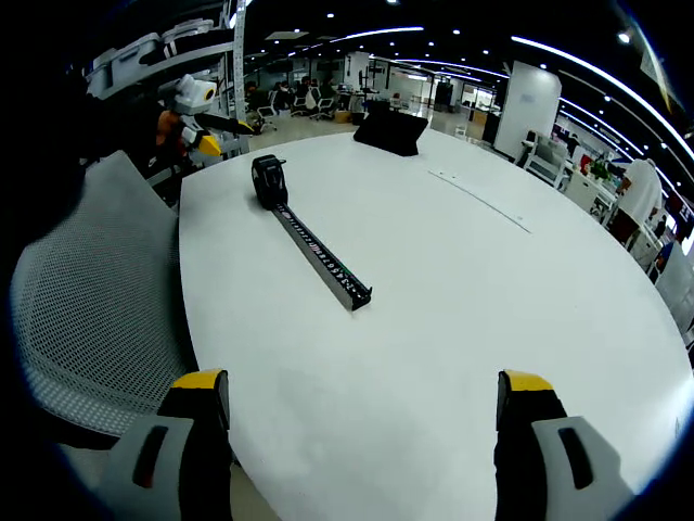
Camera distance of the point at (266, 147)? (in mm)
2916
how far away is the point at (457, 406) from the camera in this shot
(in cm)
17.3
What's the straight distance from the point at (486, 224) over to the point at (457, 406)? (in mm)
349
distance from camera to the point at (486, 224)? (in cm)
39.5
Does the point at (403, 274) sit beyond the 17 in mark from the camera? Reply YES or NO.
NO
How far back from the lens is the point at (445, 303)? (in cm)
25.9
